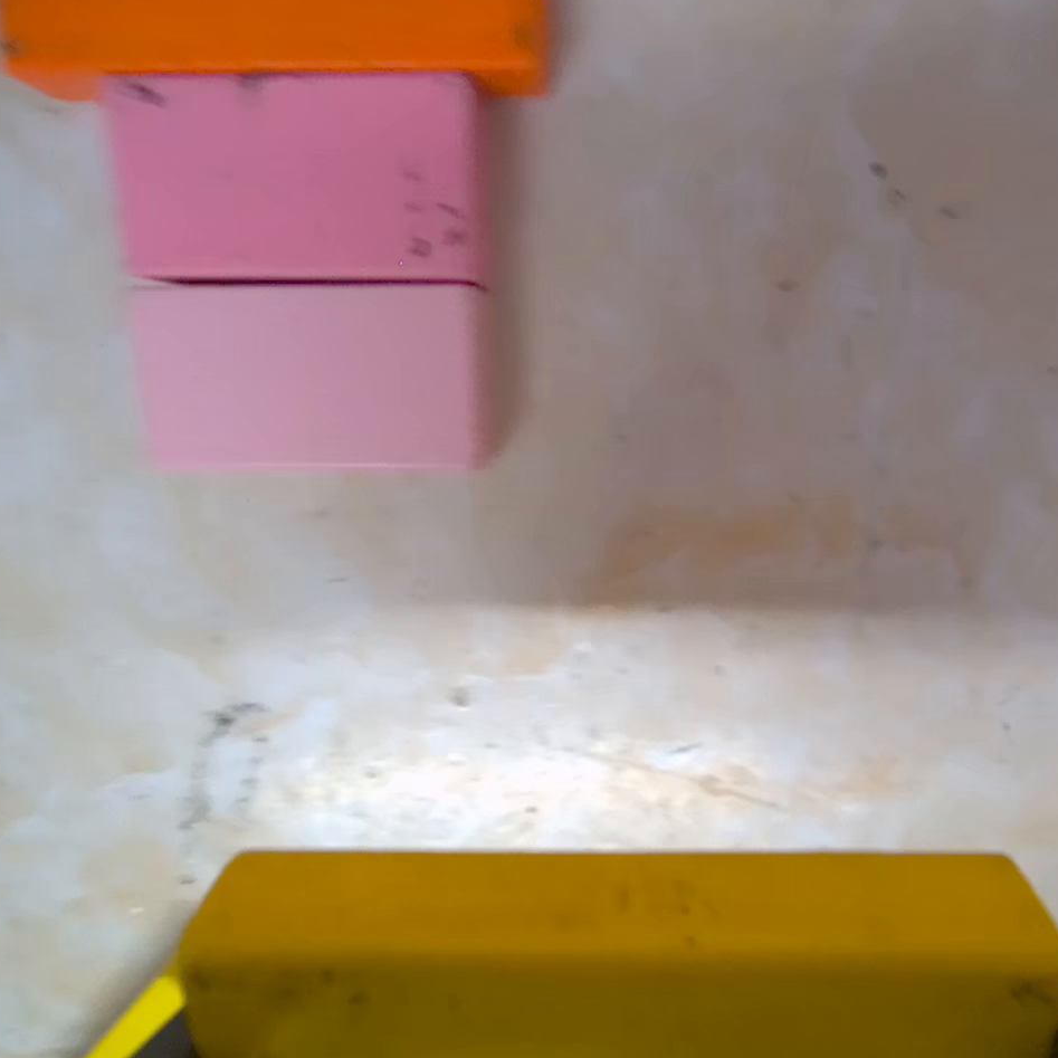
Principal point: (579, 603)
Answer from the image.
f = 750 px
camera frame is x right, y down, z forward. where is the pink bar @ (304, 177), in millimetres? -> (-48, -64, 124)
